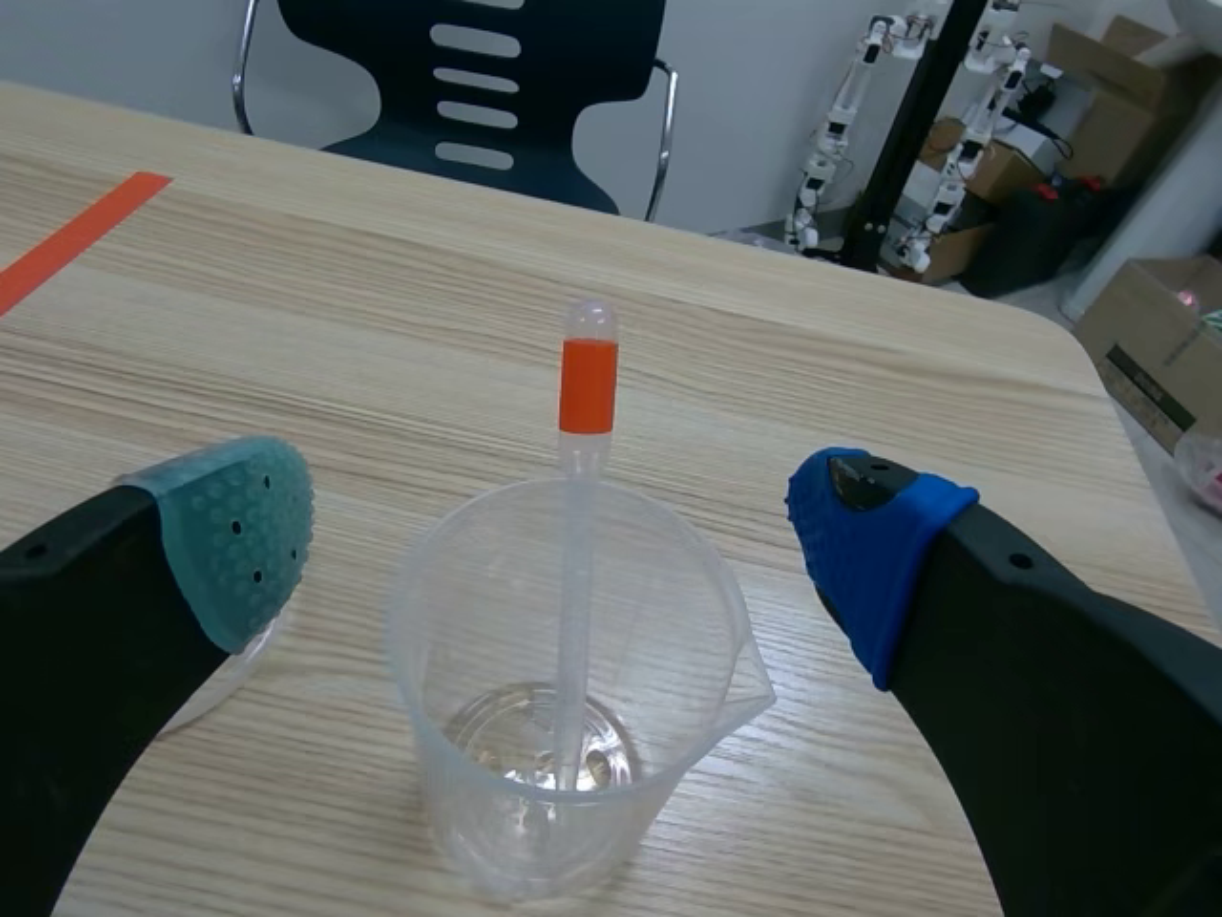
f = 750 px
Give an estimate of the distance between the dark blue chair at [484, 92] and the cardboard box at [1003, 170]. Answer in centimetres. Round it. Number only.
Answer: 138
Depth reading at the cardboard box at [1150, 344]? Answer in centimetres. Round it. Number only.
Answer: 167
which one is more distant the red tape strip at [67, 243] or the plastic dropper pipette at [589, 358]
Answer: red tape strip
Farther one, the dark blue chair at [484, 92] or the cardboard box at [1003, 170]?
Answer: cardboard box
